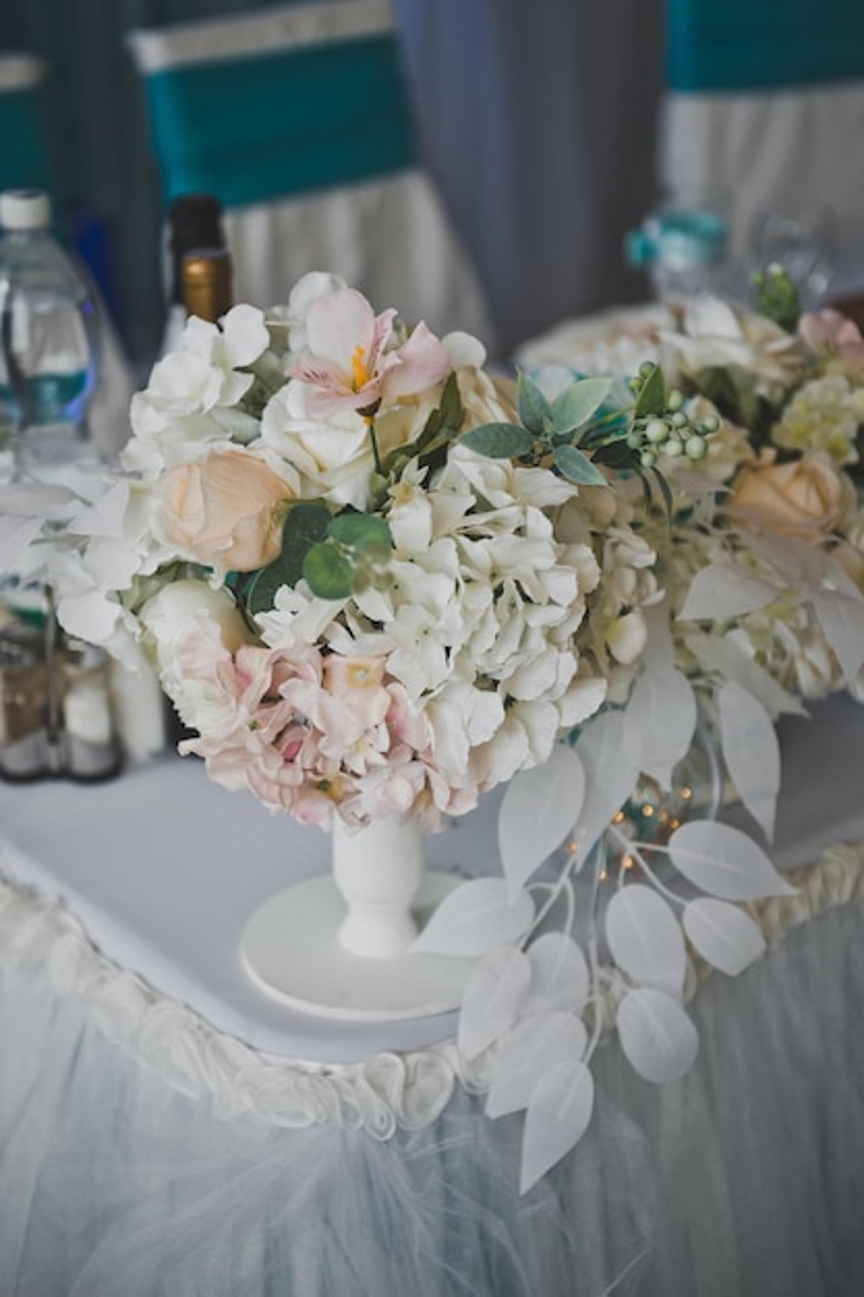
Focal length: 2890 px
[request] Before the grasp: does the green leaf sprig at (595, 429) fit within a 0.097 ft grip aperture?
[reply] no
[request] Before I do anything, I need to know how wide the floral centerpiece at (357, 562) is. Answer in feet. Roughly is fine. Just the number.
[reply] 1
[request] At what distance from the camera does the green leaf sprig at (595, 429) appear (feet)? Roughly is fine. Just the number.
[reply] 6
